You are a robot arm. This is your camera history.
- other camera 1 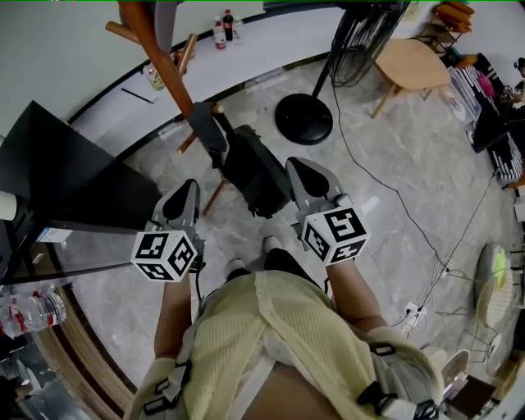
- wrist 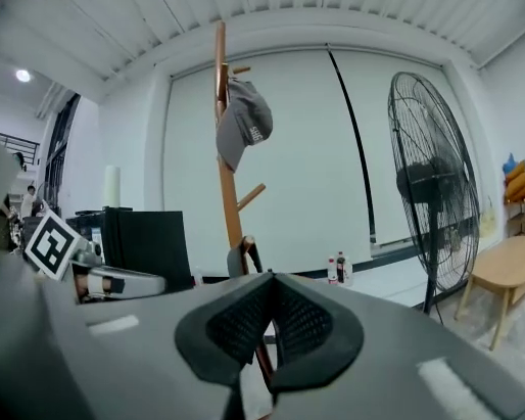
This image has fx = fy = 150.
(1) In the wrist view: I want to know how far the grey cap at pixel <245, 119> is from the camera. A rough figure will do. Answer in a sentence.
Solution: The photo places the grey cap at pixel <245, 119> at a depth of 325 mm.
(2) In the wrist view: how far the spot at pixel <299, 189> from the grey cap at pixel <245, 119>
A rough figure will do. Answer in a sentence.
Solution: The grey cap at pixel <245, 119> lies at a distance from the spot at pixel <299, 189> of about 840 mm.
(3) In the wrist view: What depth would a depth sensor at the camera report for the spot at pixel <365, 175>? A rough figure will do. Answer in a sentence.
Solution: The estimated depth of the spot at pixel <365, 175> from the camera is 1019 mm.
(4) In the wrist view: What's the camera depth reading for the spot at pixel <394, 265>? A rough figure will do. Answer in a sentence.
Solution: The range from the camera to the spot at pixel <394, 265> is 1017 mm.
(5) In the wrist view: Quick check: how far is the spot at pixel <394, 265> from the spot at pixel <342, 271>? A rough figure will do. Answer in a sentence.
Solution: The spot at pixel <342, 271> lies at a distance from the spot at pixel <394, 265> of about 553 mm.
